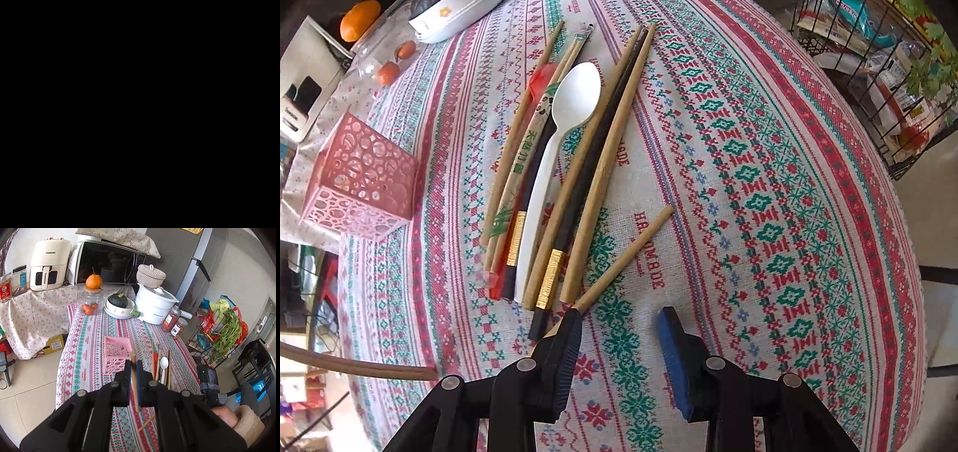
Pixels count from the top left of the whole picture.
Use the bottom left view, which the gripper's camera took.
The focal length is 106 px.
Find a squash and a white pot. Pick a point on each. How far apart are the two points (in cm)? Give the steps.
Squash: at (119, 305), depth ≈ 49.0 cm
White pot: at (155, 307), depth ≈ 51.3 cm
Offset across the image ≈ 17.8 cm
Depth offset = 51.3 - 49.0 = 2.3 cm
Straight-line distance = sqrt(offset across the image^2 + depth offset^2) = sqrt(17.8^2 + 2.3^2) = 17.9 cm
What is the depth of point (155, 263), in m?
0.723
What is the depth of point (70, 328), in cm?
39.9
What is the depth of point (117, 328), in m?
0.483
